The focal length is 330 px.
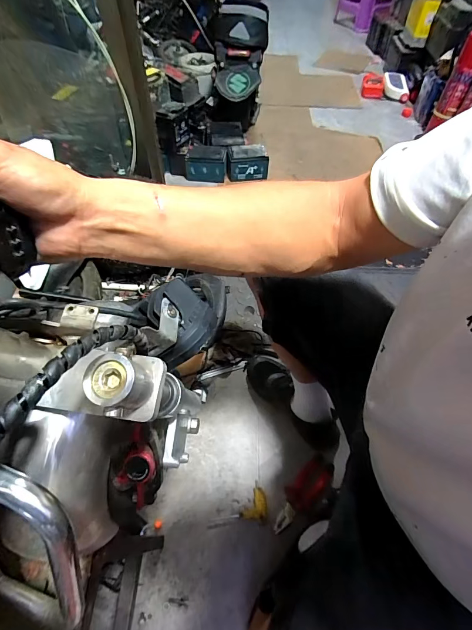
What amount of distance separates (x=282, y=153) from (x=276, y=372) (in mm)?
1093

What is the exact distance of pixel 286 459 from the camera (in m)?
0.783

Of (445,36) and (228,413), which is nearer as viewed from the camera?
(228,413)

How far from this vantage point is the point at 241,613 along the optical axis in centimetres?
63.9

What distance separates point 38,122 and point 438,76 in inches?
67.88

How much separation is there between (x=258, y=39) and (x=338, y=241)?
53.31 inches

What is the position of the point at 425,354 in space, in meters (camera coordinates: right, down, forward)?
(0.173, 0.035, 0.300)

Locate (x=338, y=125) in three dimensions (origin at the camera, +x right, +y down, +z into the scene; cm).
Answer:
(50.9, -94.1, 163.8)

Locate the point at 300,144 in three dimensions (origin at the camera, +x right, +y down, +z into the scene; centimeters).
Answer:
(29.7, -78.9, 152.5)

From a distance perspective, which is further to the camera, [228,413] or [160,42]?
[160,42]

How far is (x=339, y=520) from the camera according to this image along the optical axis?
44.0cm

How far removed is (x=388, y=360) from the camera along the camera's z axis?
37.0 centimetres

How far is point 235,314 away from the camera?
986mm

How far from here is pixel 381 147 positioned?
1631 mm

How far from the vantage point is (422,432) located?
0.304m

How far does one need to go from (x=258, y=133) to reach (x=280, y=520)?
153.1 cm

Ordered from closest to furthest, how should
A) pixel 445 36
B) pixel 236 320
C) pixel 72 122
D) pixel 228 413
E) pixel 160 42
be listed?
pixel 228 413 → pixel 236 320 → pixel 72 122 → pixel 445 36 → pixel 160 42

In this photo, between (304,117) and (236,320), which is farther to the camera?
(304,117)

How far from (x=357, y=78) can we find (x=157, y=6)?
135.2 cm

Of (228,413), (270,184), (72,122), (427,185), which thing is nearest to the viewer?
(427,185)

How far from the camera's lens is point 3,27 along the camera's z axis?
3.702 feet

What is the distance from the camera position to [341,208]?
334 mm

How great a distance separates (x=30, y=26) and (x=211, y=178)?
893 mm
